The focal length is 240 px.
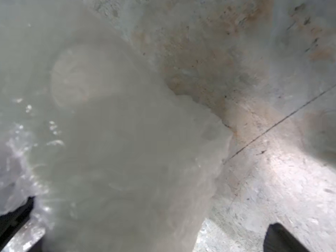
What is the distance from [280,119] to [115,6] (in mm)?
122

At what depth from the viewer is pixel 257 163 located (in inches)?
5.30

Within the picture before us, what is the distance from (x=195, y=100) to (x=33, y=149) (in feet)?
0.31

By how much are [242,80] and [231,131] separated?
26 millimetres

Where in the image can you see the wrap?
[111,167]

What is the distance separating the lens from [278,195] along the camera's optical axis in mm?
134

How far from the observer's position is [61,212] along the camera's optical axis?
0.07 m

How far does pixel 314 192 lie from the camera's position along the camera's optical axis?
0.12 meters

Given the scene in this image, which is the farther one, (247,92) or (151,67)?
(151,67)

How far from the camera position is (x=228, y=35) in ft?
0.40

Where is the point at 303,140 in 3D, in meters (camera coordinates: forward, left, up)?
(0.118, -0.065, -0.006)

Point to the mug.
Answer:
(74, 79)

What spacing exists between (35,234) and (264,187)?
4.79 inches

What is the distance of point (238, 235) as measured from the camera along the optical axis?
0.517 feet

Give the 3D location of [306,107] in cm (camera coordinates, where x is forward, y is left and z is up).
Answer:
(11.2, -6.4, 0.9)

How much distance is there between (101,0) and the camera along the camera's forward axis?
16.2cm

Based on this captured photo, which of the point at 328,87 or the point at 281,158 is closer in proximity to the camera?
the point at 328,87

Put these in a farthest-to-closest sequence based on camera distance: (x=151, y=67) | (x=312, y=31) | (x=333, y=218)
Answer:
(x=151, y=67) → (x=333, y=218) → (x=312, y=31)

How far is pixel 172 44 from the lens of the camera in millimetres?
141
